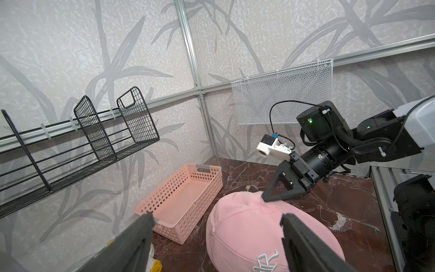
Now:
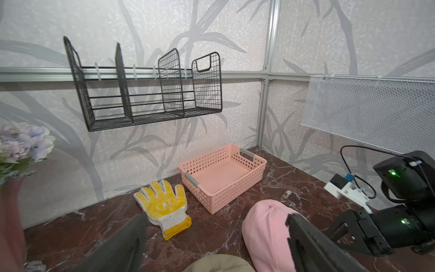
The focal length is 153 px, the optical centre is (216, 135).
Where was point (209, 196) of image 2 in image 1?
[172, 228]
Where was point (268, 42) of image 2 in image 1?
[191, 62]
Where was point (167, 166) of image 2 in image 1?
[122, 216]
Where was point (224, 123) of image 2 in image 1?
[173, 146]
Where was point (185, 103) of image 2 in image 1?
[124, 143]
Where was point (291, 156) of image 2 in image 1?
[243, 153]
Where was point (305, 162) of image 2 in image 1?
[255, 154]
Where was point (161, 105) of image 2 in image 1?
[93, 155]
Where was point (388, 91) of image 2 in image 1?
[286, 79]
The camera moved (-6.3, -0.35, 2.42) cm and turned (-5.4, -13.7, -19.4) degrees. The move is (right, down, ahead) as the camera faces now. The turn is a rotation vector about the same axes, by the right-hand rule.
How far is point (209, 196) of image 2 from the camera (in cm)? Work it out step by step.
In image 1: (172, 228)
Lens distortion: small, but non-square pixels can throw off triangulation
Estimated depth ≈ 44.0 cm
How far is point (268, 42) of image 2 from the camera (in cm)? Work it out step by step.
In image 1: (191, 62)
Lens distortion: small, but non-square pixels can throw off triangulation
Estimated depth ≈ 77.5 cm
